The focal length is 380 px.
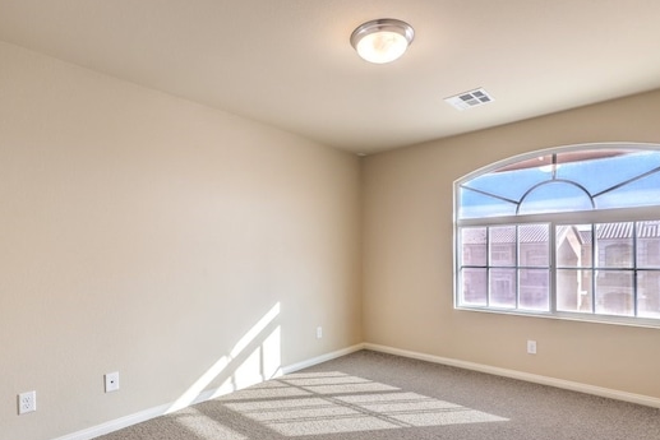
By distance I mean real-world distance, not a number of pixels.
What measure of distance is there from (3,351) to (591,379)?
14.6 ft

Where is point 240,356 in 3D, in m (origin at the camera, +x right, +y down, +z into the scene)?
(-0.84, 1.29, 3.54)

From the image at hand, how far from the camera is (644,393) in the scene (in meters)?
3.05

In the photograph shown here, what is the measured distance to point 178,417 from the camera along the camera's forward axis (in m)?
2.88

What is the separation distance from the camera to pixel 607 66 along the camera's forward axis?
2.71m

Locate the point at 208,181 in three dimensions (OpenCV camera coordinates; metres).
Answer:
(-1.06, -0.33, 3.37)

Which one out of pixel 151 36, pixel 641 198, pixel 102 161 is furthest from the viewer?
pixel 641 198

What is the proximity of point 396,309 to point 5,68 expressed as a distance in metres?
4.15

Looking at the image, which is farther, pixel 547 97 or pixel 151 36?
pixel 547 97

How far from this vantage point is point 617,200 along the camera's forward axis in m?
3.35

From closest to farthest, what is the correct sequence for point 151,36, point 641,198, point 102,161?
point 151,36 < point 102,161 < point 641,198

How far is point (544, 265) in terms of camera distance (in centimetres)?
371

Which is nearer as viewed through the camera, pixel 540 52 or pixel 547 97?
pixel 540 52

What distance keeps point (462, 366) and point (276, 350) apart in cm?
202

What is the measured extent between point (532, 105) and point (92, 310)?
153 inches

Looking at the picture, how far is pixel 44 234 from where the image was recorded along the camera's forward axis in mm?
2439

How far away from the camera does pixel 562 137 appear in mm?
3586

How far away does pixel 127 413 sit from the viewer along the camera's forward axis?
108 inches

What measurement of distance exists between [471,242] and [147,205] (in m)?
3.27

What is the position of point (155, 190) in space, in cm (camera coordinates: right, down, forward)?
(-137, -22, 301)

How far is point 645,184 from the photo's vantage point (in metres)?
3.23

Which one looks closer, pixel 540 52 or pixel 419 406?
pixel 540 52

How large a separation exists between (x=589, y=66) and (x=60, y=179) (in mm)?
3669
